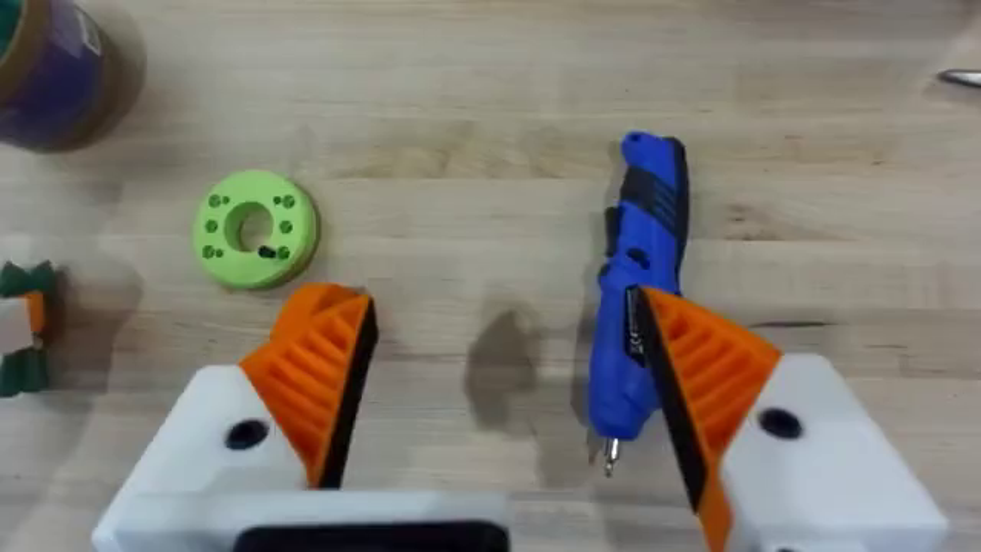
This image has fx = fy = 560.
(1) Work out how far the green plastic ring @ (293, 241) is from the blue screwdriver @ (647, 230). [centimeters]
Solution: 24.7 centimetres
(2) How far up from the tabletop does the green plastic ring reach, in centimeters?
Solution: 2.2 centimetres
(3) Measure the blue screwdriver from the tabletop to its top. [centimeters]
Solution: 4.6 centimetres
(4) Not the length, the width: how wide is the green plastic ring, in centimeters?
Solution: 9.0 centimetres
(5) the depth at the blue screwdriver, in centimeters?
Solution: 36.4 centimetres
